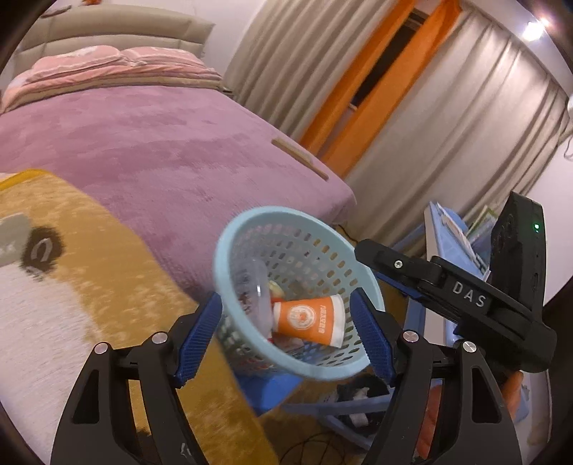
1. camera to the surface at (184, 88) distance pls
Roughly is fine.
About 45 inches
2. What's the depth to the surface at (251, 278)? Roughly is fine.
About 13 inches
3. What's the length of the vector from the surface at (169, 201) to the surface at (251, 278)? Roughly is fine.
About 12 inches
